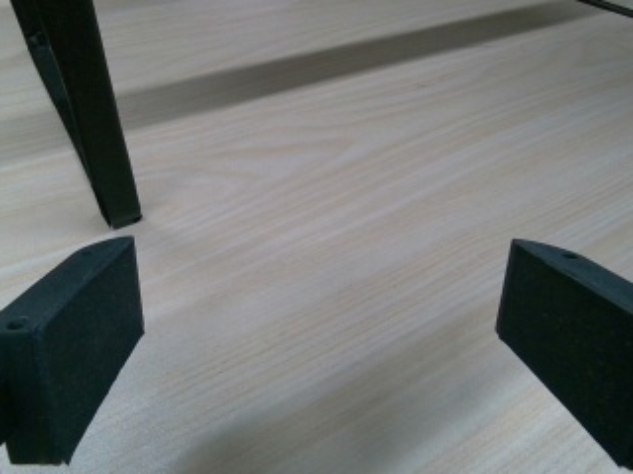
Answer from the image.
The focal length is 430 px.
**Question:** Has pixel (196, 261) got more than 51 mm of space between it and the camera?
**Answer:** yes

**Question:** Which object, pixel (517, 441) or pixel (287, 87), has more distance to the camera?
**Answer:** pixel (287, 87)

**Question:** what is distance of pixel (428, 378) to the camera
**Answer:** 105 mm

**Question:** Range to pixel (432, 275)?
**Answer:** 129 mm

